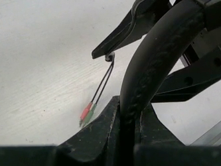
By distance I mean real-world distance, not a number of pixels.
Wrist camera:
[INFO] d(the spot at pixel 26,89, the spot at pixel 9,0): 16 cm
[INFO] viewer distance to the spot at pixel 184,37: 9 cm
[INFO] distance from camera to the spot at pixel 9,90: 44 cm
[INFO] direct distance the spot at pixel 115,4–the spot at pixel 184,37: 44 cm
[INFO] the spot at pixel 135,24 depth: 25 cm
